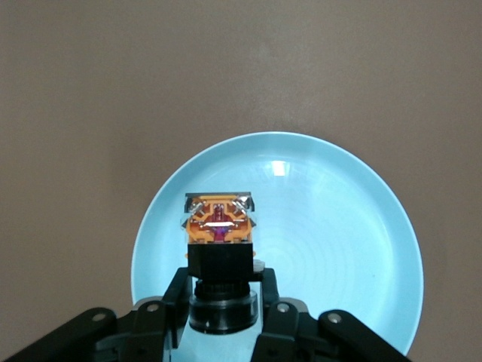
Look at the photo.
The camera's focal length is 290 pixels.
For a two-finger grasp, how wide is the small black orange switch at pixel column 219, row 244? approx. 31 mm
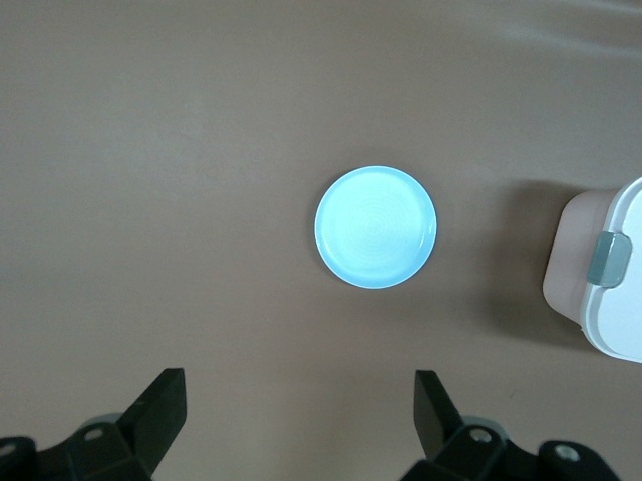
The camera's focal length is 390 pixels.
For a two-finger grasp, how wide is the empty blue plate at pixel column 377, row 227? approx. 187 mm
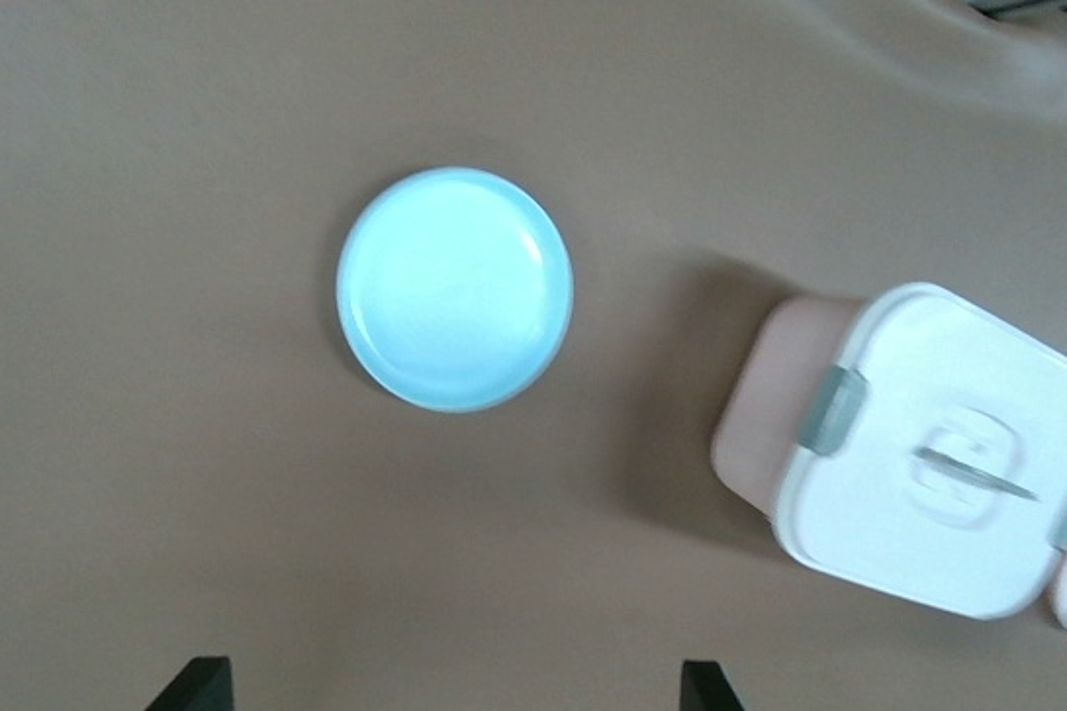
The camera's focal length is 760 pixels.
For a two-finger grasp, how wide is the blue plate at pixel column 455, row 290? approx. 189 mm
